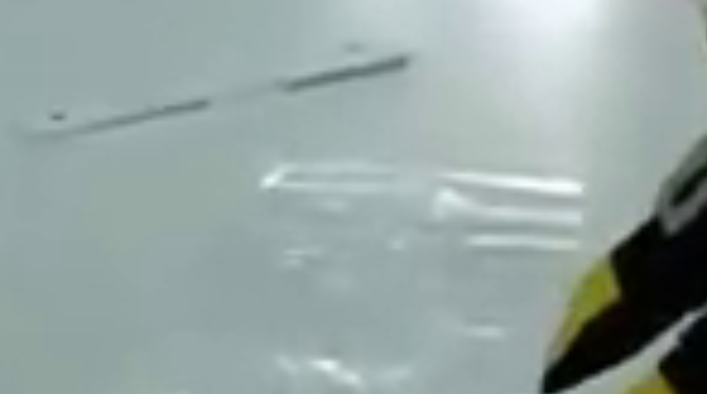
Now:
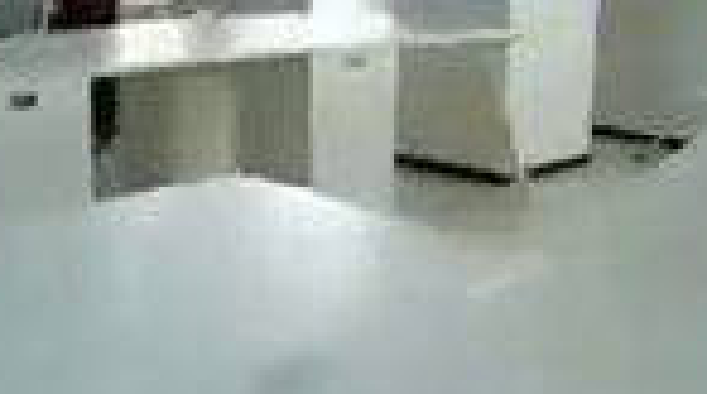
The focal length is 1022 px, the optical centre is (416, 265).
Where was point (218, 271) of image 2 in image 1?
out of view
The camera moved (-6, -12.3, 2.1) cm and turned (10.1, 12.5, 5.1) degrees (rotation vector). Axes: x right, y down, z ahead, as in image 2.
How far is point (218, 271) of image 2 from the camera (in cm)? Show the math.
In image 1: out of view, so can't triangulate
Depth ≈ 102.3 cm
